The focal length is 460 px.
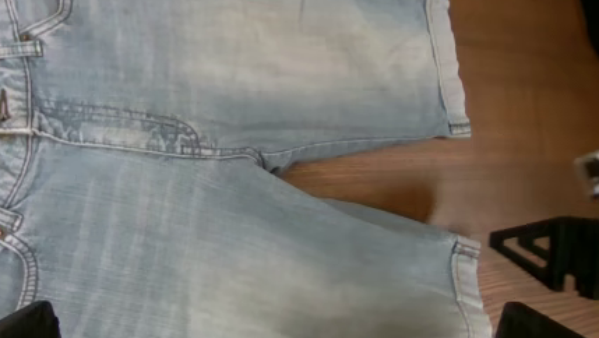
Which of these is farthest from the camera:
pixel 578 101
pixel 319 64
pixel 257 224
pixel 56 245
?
pixel 578 101

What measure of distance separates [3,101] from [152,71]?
0.415 ft

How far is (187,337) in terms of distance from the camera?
1.276 ft

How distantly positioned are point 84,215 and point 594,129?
659 millimetres

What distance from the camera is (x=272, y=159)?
449mm

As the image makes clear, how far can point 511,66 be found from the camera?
602mm

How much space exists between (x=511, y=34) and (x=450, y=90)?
0.473 feet

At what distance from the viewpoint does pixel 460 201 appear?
0.533m

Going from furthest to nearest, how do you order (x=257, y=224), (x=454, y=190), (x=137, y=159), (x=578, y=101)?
(x=578, y=101), (x=454, y=190), (x=257, y=224), (x=137, y=159)

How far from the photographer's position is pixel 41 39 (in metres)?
0.385

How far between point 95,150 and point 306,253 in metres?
0.213

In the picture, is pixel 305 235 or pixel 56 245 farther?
pixel 305 235

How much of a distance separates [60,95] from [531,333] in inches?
15.76

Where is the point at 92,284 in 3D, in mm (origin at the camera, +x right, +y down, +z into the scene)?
(-170, 95, 367)

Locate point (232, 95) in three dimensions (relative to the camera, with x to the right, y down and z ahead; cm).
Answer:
(-6.6, -7.2, 44.5)

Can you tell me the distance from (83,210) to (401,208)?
31.9 centimetres

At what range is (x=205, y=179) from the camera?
0.417 metres

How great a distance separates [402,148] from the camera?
0.513 m

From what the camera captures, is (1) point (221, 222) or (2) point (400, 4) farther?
(2) point (400, 4)

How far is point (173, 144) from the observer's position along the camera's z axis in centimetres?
41.4

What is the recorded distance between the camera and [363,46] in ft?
1.692

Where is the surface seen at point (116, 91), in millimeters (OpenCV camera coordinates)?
(-166, -70, 402)

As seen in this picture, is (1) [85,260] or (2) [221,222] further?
(2) [221,222]
